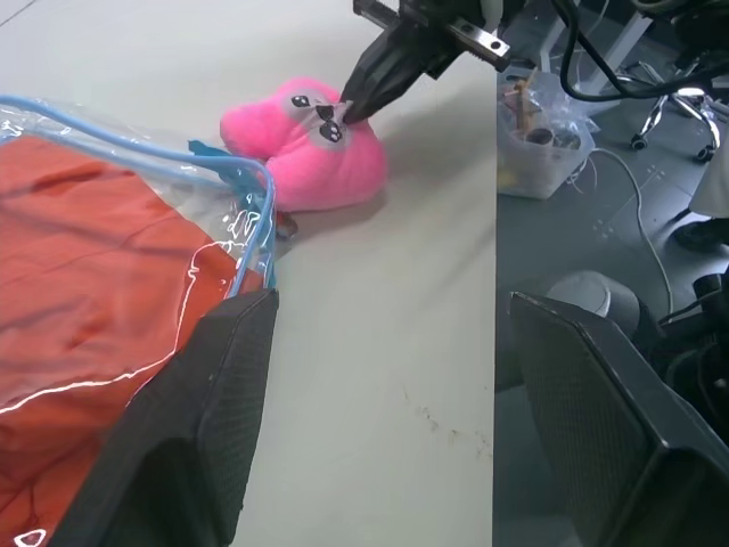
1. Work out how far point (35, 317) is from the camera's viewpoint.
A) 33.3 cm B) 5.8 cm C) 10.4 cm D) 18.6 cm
D
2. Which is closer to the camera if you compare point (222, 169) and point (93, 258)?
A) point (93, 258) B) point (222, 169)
A
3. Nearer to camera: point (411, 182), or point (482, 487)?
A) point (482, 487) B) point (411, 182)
A
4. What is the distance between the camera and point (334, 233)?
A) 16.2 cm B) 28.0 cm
B
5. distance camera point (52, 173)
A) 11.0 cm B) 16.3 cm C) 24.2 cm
C
